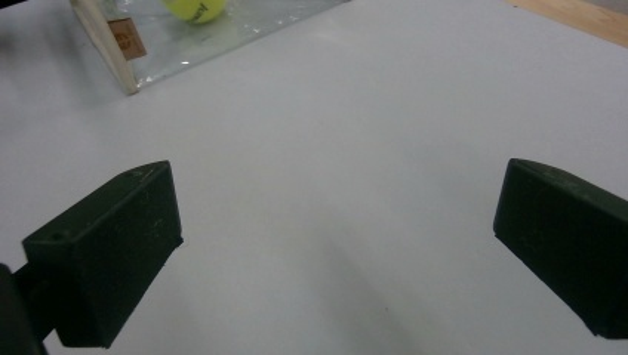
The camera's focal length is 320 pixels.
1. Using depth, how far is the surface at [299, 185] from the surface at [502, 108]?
~16.2 centimetres.
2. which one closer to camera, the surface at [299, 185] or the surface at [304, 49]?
The surface at [299, 185].
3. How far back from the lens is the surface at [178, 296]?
~17.1 centimetres.
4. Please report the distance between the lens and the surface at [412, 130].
~23.0 centimetres.
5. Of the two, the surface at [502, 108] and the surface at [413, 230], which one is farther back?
The surface at [502, 108].
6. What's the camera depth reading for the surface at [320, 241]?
~18.4 centimetres.
